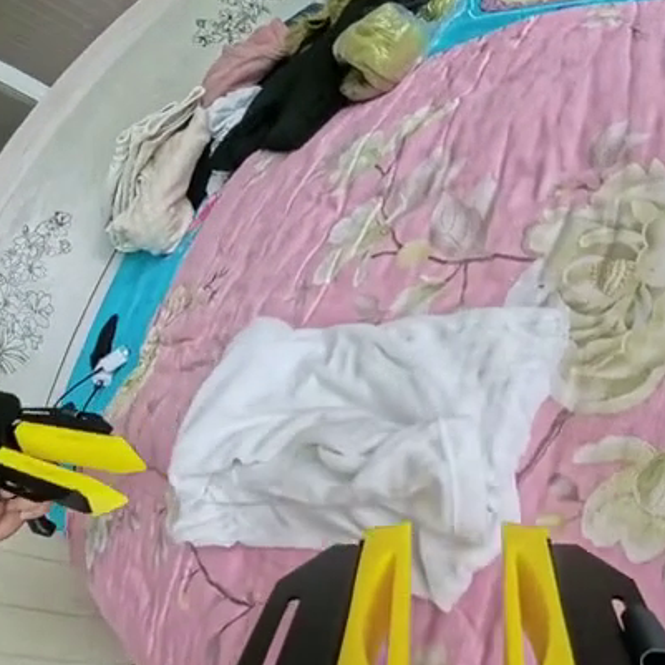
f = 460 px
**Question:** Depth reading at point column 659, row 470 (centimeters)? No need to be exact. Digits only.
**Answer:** 17

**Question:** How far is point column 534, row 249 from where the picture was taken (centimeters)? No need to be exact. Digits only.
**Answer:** 31

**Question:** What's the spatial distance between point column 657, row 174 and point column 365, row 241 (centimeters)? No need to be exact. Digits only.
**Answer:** 26

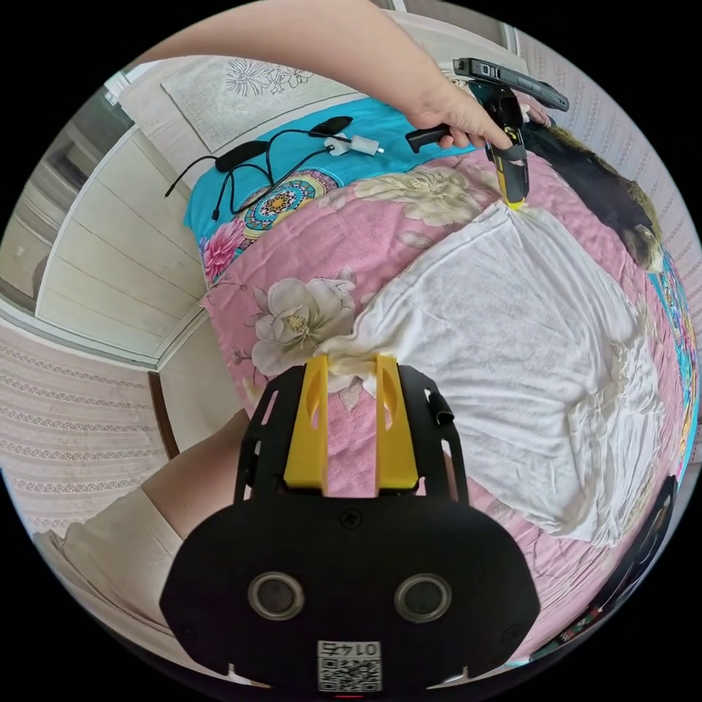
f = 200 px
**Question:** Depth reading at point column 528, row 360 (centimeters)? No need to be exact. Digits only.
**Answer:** 15

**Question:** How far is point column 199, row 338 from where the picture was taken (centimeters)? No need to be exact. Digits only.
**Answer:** 101

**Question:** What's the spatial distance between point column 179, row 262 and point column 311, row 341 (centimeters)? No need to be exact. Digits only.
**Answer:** 91

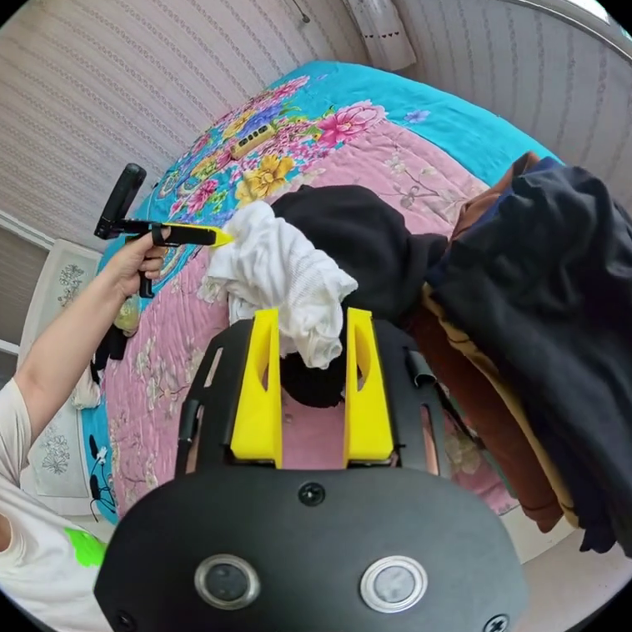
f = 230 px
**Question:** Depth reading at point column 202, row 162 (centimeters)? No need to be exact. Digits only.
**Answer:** 97

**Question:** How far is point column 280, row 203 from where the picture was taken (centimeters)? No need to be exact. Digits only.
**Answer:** 40

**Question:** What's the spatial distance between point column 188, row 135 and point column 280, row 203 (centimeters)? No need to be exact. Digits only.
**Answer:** 151

